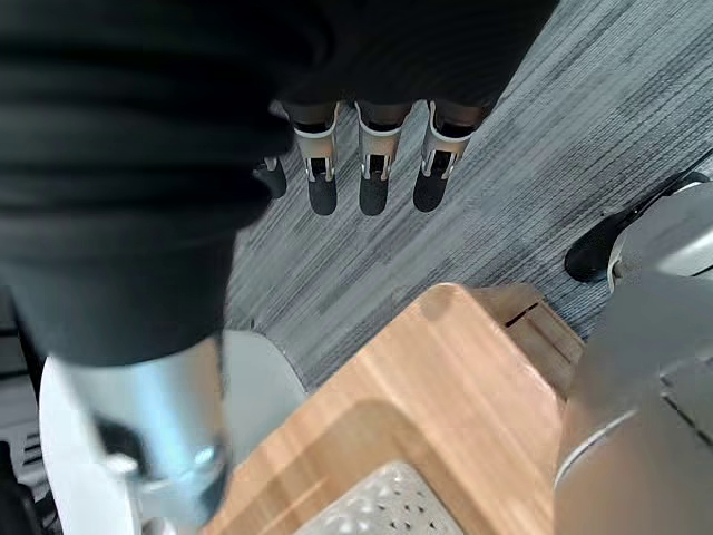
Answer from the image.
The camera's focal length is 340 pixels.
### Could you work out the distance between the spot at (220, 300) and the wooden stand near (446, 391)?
The wooden stand near (446, 391) lies at a distance from the spot at (220, 300) of about 19.0 centimeters.

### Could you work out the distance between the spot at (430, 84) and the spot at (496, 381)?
The spot at (496, 381) lies at a distance from the spot at (430, 84) of about 18.3 centimeters.

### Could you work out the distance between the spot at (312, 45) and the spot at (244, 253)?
The spot at (244, 253) lies at a distance from the spot at (312, 45) of about 106.9 centimeters.

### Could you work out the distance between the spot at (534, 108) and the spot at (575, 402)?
The spot at (575, 402) lies at a distance from the spot at (534, 108) of about 64.1 centimeters.

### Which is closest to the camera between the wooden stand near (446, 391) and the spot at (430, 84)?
Of the two, the wooden stand near (446, 391) and the spot at (430, 84), the one nearest the camera is the spot at (430, 84).

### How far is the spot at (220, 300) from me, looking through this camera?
From the viewpoint of this photo, the spot at (220, 300) is 7.3 centimeters away.

